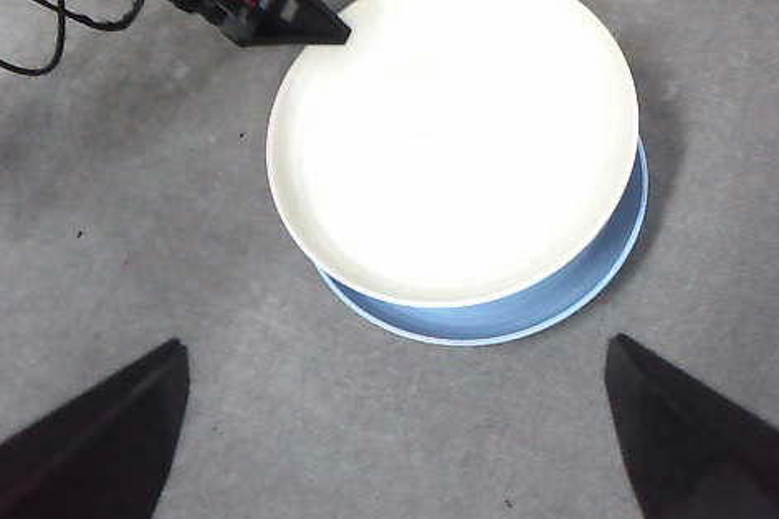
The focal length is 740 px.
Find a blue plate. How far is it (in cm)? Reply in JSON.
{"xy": [583, 268], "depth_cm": 39.4}
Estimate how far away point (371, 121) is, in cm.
43.2
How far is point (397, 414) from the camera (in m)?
0.394
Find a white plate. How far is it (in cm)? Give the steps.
Pixel: (454, 129)
Endpoints: (322, 269), (584, 7)
Span in the image = sqrt((584 - 322)^2 + (269 - 7)^2) = 371 px
Actual span: about 19.6 cm
Depth = focal length * actual span / span in the image = 740 * 19.6 / 371 = 39.1 cm
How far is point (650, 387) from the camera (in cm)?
10.2
